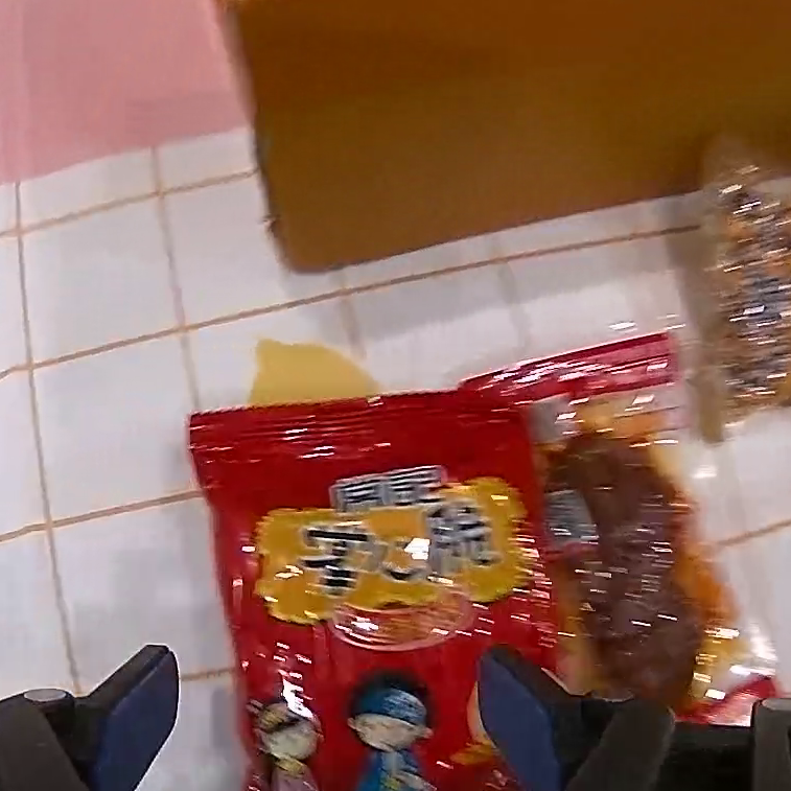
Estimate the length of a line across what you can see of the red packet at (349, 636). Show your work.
Actual size: about 7.6 cm
Endpoints: (236, 649), (554, 613)
Size in pixels = sqrt((554 - 236)^2 + (649 - 613)^2) = 320 px
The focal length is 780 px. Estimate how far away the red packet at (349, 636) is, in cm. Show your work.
Depth = focal length * actual size / size in pixels = 780 * 7.6 / 320 = 18.5 cm
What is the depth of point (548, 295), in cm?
22.3
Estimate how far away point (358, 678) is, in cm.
17.8
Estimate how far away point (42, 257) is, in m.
0.23
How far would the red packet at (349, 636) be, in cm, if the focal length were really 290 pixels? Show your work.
Depth = focal length * actual size / size in pixels = 290 * 7.6 / 320 = 6.9 cm
